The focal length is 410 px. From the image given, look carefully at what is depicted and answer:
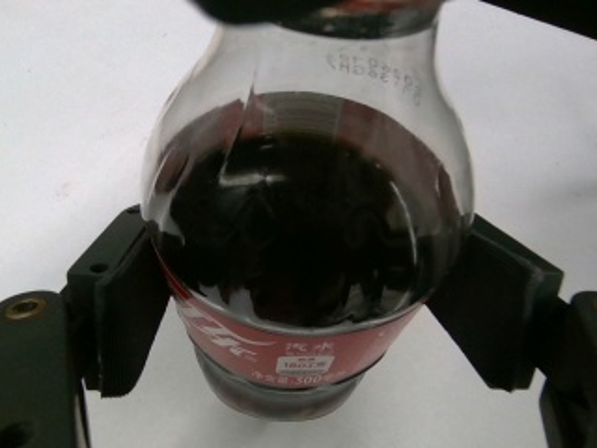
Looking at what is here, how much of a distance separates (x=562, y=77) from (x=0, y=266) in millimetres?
417

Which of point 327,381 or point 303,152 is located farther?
point 327,381

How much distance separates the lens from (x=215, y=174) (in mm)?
69

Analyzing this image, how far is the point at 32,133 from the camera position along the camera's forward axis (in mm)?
247

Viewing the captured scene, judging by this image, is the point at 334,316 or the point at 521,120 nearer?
the point at 334,316

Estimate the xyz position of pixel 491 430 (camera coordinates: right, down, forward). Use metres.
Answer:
(0.085, 0.092, 0.186)

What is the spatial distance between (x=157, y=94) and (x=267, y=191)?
0.813 ft

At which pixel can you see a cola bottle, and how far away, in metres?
(308, 232), 0.068 metres

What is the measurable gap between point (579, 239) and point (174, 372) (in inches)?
9.43

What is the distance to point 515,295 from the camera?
8.1cm

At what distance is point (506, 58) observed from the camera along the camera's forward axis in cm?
34.8

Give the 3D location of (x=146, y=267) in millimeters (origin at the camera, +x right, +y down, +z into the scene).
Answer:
(-33, 9, 85)

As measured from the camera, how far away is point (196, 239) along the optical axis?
7.1 centimetres

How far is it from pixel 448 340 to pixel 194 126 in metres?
0.180

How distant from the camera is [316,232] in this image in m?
0.068

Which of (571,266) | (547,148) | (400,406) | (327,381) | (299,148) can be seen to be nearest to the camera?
(299,148)

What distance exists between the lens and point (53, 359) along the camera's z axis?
0.055 metres

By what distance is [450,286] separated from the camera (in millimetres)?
100
